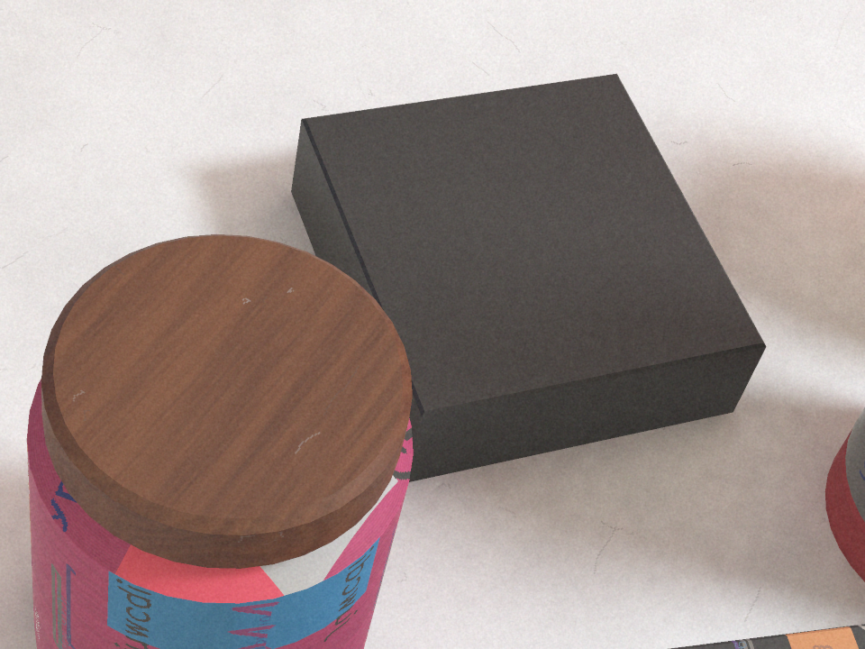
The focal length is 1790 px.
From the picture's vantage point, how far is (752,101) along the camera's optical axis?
1.692 feet

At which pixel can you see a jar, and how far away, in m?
(216, 452), 0.301 m

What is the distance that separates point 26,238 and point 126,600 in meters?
0.157

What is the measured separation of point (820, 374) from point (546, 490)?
8.5 centimetres

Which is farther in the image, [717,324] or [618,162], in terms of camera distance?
[618,162]

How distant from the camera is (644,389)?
1.377 feet

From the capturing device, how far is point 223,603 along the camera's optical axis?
12.06 inches

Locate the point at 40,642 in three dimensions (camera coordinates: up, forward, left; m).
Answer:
(-0.065, 0.363, 0.080)

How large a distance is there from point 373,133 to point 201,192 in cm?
5.0

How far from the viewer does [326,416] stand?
309 mm

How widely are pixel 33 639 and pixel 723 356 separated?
16.9 cm

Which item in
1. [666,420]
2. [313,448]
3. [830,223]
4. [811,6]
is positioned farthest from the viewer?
[811,6]

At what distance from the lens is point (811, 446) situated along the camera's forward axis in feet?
1.453

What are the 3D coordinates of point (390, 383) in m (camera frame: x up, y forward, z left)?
(-0.010, 0.315, 0.007)

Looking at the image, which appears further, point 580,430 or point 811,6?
point 811,6

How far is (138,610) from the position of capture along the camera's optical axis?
12.29 inches

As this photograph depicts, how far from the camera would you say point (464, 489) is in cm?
41.9

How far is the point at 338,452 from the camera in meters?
0.305
